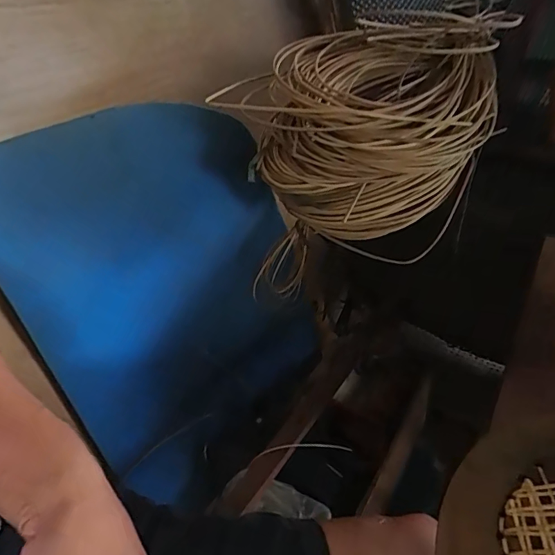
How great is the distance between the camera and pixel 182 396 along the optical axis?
2.586 feet

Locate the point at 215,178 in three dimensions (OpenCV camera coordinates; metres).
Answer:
(-0.107, -0.171, 0.809)

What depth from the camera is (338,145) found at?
1.708 feet

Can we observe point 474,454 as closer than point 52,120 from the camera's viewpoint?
Yes

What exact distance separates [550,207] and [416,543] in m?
0.502

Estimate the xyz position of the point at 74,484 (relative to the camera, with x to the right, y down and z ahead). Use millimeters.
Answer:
(-117, 119, 268)

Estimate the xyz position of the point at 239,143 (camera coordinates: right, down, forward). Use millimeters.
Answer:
(-70, -243, 846)

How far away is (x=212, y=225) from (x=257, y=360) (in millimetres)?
278

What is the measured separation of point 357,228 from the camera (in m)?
0.614

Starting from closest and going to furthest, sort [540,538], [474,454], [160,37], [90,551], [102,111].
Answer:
[90,551], [540,538], [474,454], [102,111], [160,37]

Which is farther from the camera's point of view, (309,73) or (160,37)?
(160,37)

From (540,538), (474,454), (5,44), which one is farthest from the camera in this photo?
(5,44)

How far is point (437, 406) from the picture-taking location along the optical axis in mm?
1020

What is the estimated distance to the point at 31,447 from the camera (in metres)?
0.288

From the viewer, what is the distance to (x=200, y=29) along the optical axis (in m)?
0.858

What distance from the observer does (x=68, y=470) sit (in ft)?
0.902

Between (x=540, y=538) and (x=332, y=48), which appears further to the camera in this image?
(x=332, y=48)

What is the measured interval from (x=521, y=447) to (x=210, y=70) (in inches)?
31.26

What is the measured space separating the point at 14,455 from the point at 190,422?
522 millimetres

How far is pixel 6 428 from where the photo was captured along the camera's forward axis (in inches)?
11.70

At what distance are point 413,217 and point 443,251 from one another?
258 millimetres

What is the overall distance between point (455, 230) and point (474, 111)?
28.2 centimetres

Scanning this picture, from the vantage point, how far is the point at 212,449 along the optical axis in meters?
0.825
